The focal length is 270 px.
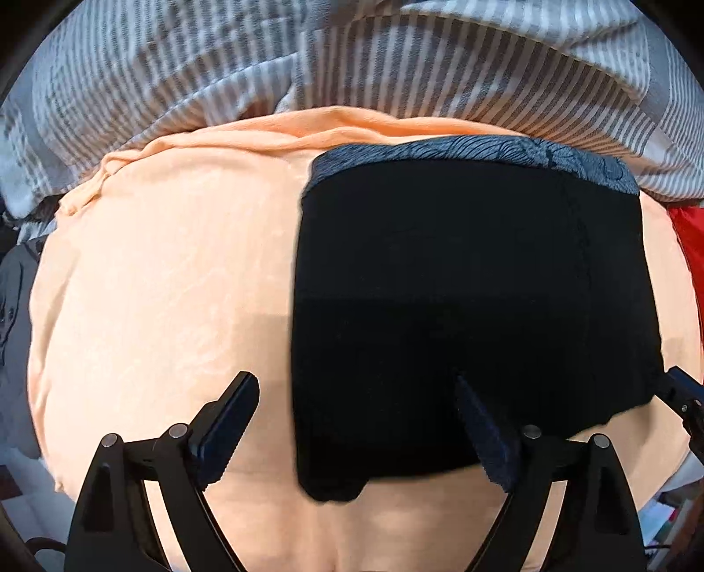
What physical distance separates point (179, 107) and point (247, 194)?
0.125m

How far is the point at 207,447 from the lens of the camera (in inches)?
2.58

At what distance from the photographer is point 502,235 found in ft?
0.381

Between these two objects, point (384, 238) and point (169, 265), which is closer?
point (384, 238)

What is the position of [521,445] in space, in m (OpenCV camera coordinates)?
(0.050, 0.043, 0.062)

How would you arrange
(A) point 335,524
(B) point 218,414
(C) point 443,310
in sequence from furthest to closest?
(A) point 335,524 > (C) point 443,310 > (B) point 218,414

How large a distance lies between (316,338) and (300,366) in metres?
0.016

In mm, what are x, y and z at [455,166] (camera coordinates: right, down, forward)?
(55, -73, 128)

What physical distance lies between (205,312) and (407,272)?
15.1cm

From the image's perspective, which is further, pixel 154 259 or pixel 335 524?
pixel 154 259

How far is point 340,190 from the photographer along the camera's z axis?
0.453 feet

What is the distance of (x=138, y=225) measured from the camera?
0.197 m

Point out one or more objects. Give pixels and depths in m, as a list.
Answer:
- grey striped quilt (352, 66): 0.161 m
- peach blanket (167, 282): 0.186 m
- folded black pants (475, 308): 0.111 m

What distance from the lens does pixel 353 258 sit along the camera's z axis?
0.408ft

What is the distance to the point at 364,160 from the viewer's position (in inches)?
5.63

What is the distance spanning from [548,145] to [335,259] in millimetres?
156

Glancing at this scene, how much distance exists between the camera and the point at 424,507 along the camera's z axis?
0.471 feet

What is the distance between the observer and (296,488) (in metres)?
0.156
